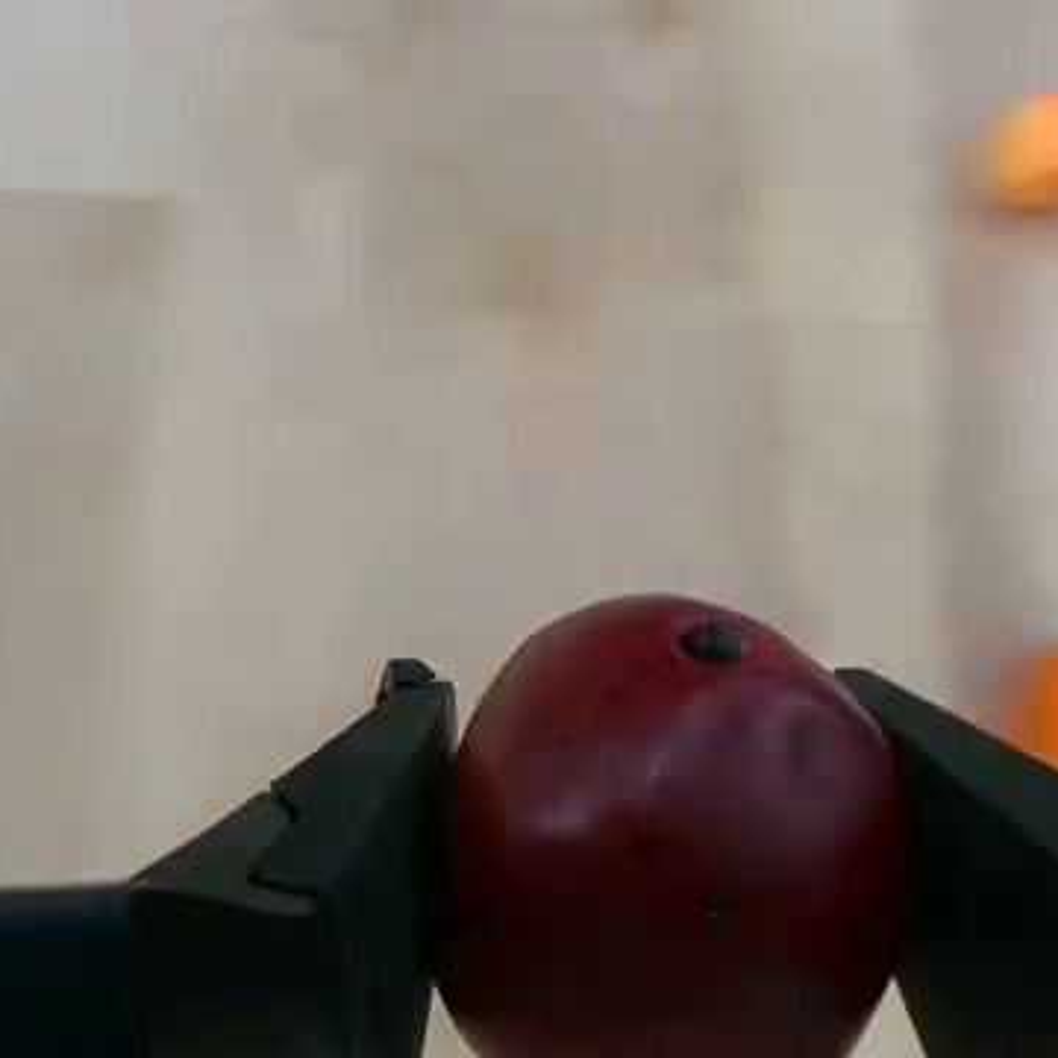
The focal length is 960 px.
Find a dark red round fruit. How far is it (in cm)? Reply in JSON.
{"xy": [674, 915], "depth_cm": 7.1}
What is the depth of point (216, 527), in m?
0.21
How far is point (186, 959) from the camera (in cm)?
4.1
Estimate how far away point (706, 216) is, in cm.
23.2
